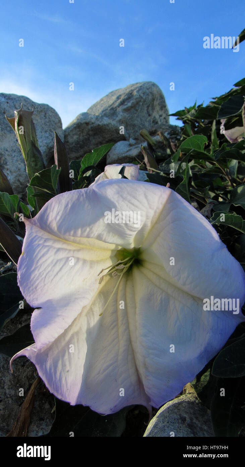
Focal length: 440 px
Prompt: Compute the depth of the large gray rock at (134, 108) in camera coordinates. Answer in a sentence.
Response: The camera sees the large gray rock at (134, 108) at a depth of 69.2 inches.

